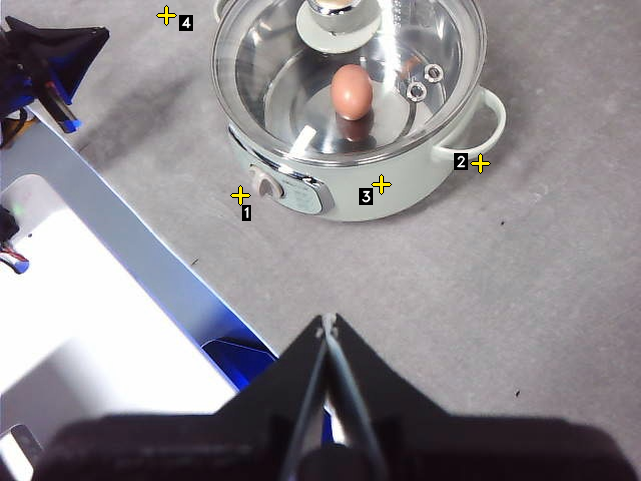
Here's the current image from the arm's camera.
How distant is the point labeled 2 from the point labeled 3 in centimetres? 16.2
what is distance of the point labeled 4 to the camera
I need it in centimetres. 62.7
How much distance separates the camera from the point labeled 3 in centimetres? 39.1
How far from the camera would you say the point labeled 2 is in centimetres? 49.3
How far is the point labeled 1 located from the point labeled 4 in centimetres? 30.8
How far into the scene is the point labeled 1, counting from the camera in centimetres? 51.6
